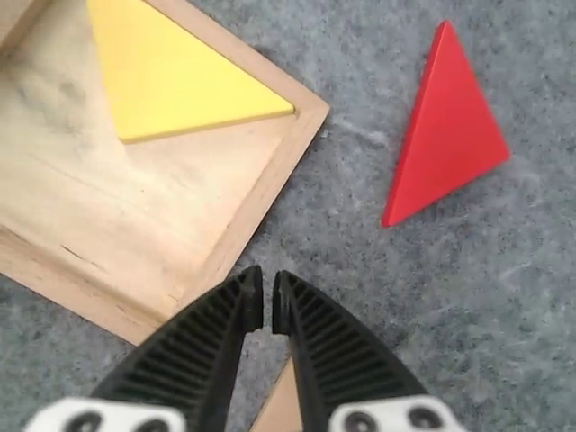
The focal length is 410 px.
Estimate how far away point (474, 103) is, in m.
0.185
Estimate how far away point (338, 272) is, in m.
0.180
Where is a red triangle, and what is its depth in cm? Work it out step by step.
Location: (445, 135)
Endpoints: (409, 122), (510, 151)
Apparent size = √((510 - 409)² + (151 - 122)²) = 105 px
True size ≈ 4.9 cm
Depth = focal length × true size / apparent size = 410 × 4.9 / 105 = 19.1 cm
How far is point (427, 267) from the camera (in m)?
0.188
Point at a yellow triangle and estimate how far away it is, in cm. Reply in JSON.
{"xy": [171, 76], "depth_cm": 16.1}
